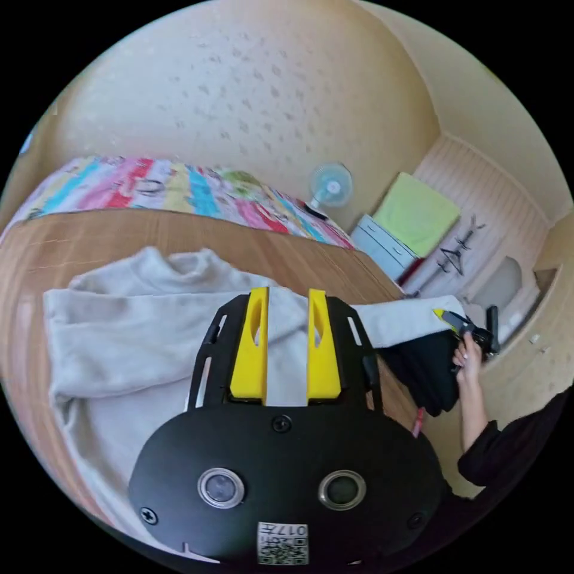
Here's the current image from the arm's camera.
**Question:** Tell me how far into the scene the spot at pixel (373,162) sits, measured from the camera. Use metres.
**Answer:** approx. 1.31 m

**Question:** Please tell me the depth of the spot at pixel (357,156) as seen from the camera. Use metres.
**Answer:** approx. 1.19 m

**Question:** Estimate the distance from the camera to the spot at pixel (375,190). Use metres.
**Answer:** approx. 1.64 m

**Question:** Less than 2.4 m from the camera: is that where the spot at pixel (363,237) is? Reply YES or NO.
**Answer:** YES

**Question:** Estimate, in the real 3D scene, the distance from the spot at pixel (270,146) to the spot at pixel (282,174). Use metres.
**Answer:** approx. 0.24 m

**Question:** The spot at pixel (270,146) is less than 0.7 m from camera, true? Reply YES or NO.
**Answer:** NO

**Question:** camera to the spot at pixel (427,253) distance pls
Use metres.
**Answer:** approx. 1.49 m

